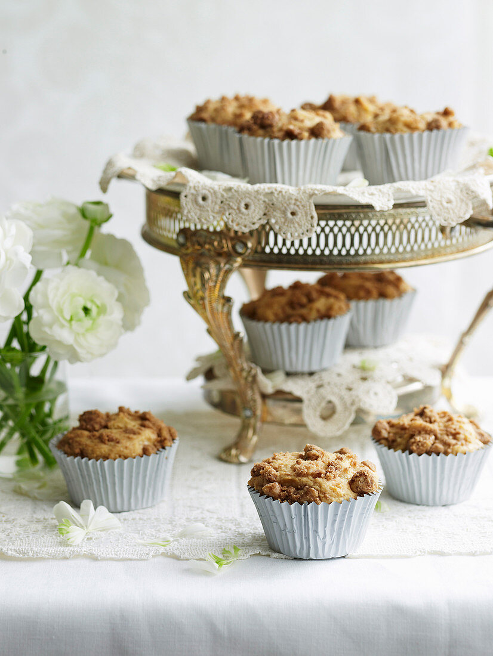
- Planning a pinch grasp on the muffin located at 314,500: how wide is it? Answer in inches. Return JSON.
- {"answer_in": 2.6}
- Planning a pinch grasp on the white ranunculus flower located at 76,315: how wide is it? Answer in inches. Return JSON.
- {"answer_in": 2.2}
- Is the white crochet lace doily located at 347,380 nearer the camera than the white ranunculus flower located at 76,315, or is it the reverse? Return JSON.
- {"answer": "white ranunculus flower"}
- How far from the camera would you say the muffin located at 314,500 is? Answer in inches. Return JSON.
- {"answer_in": 25.5}
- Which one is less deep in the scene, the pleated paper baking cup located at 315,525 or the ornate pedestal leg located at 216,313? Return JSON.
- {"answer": "pleated paper baking cup"}
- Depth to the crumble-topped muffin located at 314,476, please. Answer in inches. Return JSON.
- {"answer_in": 25.9}
